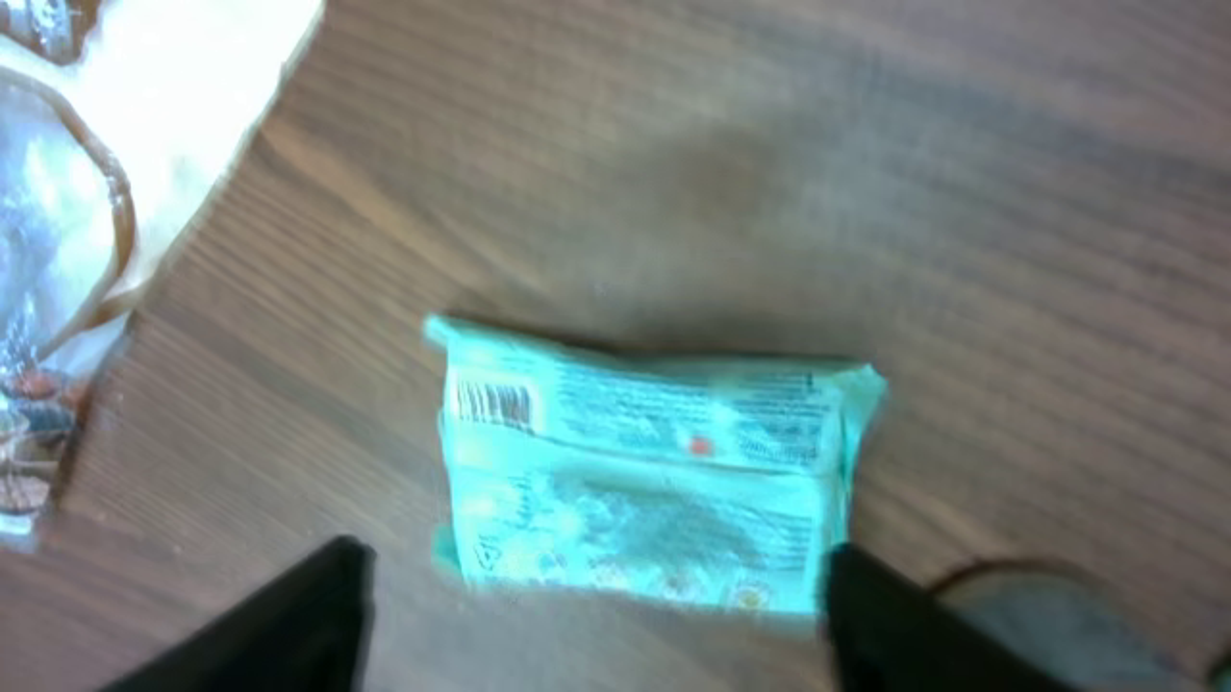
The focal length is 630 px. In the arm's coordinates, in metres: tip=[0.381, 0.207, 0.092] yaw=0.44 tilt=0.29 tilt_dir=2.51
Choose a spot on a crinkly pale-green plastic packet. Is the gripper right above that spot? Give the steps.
Crinkly pale-green plastic packet: pixel (651, 471)
Spot straight below the gripper: (650, 424)
Gap right in the picture ≈ 0.000 m
Gap up in the picture ≈ -0.013 m
Picture right, in the arm's axes = (cos(yaw), sin(yaw)) = (cos(0.44), sin(0.44)) = (0.905, 0.426)
Picture up, in the arm's axes = (-sin(yaw), cos(yaw)) = (-0.426, 0.905)
Move = gap right × picture right + gap up × picture up = 0.000 × (0.905, 0.426) + (-0.013) × (-0.426, 0.905) = (0.006, -0.012) m
Goal = tip + move = (0.381, 0.207) + (0.006, -0.012) = (0.387, 0.195) m
Distance to move = √(0.006² + (-0.012)²) = 0.013 m
Lined up (within 0.02 m)? 0.013 < 0.02, so yes
